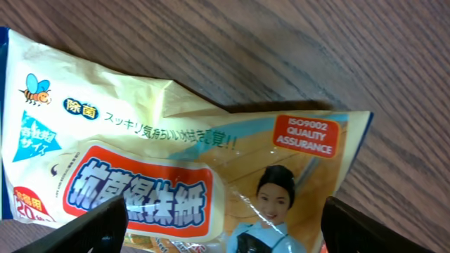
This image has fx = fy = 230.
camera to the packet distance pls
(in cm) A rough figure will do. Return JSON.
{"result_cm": 11}
